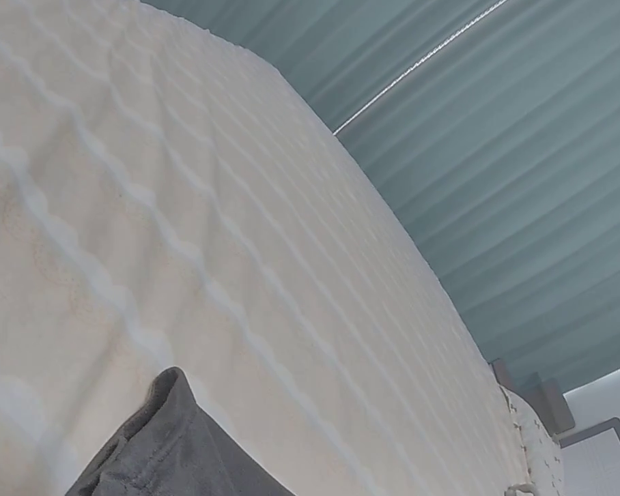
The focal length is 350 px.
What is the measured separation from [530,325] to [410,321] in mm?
1352

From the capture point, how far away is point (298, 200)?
0.499 meters

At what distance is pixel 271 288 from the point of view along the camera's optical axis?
304mm

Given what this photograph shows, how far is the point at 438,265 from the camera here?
63.81 inches

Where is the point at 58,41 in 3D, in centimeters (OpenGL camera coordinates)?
(-22.9, 22.5, -28.6)

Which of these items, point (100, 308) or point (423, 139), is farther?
point (423, 139)

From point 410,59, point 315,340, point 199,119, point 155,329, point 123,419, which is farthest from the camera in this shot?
point 410,59

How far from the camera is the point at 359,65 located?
145.0 cm

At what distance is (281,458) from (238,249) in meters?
0.171

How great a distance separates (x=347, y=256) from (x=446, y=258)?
120.7cm

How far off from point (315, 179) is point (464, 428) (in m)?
0.524

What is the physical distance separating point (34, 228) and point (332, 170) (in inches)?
27.76

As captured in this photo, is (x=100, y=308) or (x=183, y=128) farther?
(x=183, y=128)

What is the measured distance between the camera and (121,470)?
0.102 metres

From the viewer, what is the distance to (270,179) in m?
0.461

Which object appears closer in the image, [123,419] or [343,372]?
[123,419]

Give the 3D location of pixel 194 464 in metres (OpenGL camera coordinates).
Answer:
(-0.047, -0.092, -0.127)

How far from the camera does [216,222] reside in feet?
0.965

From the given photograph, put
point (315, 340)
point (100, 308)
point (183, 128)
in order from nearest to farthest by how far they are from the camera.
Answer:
1. point (100, 308)
2. point (315, 340)
3. point (183, 128)

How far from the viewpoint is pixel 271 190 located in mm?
443

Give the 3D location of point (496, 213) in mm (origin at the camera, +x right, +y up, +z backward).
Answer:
(791, 173, -1513)

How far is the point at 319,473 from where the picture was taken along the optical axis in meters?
0.215

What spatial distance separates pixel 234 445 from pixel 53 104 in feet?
0.892
